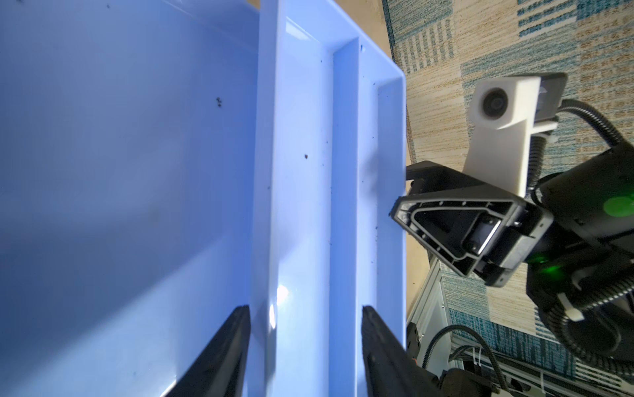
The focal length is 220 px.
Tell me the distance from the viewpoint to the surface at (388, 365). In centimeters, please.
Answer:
6.6 cm.
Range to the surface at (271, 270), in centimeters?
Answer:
8.3 cm.
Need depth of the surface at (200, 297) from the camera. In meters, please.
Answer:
0.111 m.
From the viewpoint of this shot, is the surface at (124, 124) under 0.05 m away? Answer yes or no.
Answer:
No.
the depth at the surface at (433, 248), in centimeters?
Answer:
16.5 cm.
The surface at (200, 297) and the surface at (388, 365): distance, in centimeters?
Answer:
9.0 cm.
